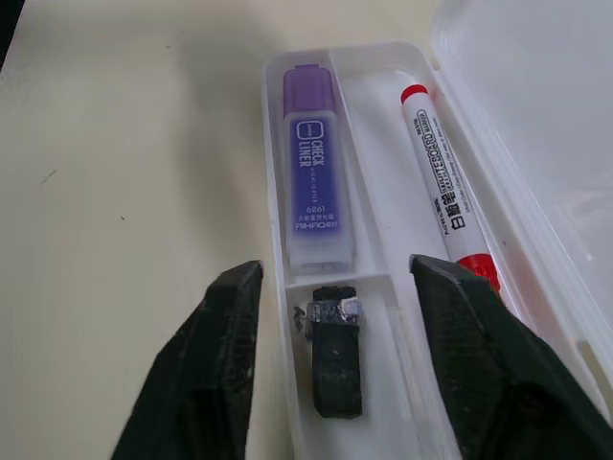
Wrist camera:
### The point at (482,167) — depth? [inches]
approximately 6.1 in

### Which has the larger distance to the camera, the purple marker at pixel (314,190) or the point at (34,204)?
the point at (34,204)

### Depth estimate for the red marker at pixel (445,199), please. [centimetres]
approximately 14.7 cm

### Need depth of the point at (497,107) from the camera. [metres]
approximately 0.164 m

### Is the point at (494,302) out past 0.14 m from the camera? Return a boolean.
false

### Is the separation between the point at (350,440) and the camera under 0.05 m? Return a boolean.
false

